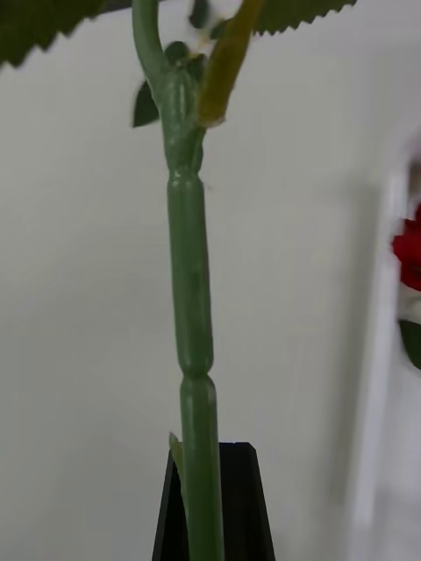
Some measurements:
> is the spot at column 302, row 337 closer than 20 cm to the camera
no
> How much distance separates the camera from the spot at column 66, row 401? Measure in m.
0.416 m
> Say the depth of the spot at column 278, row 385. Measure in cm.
32.2 cm
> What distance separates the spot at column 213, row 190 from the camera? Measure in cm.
36.5 cm
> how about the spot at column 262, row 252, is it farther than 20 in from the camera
no
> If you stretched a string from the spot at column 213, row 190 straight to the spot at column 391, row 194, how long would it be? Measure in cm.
16.9 cm
